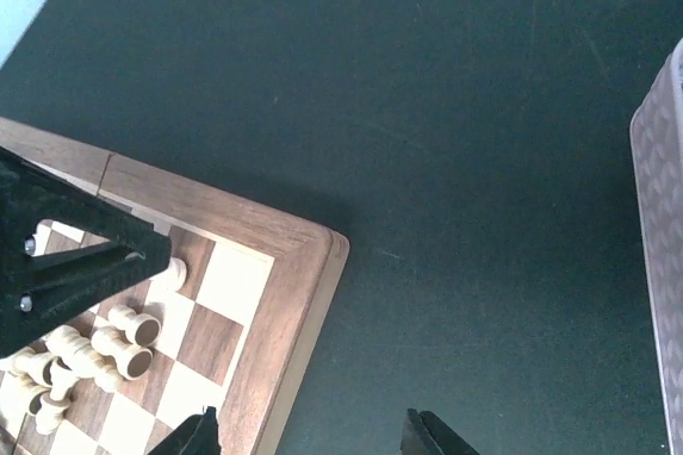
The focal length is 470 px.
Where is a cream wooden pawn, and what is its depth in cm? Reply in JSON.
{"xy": [132, 357], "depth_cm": 22.2}
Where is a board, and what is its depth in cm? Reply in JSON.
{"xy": [242, 324], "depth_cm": 21.2}
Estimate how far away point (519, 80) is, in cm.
19.3
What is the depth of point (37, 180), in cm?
15.3
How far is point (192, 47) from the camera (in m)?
0.27
